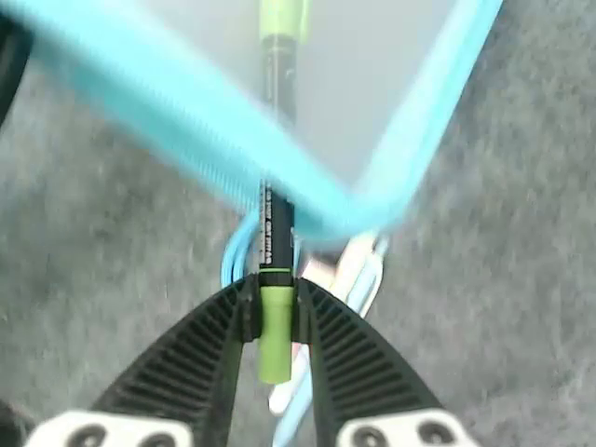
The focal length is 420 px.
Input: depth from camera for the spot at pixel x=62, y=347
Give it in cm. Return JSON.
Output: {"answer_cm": 24.2}
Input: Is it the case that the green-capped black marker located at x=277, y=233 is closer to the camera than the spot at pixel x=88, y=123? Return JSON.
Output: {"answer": true}
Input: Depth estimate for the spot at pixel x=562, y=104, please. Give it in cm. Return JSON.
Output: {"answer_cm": 23.0}
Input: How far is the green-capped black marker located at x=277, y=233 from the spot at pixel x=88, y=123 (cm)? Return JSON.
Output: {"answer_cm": 14.5}
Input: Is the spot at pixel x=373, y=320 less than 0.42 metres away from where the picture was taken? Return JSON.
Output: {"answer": true}
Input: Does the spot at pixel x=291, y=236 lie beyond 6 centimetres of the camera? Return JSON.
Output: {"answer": true}
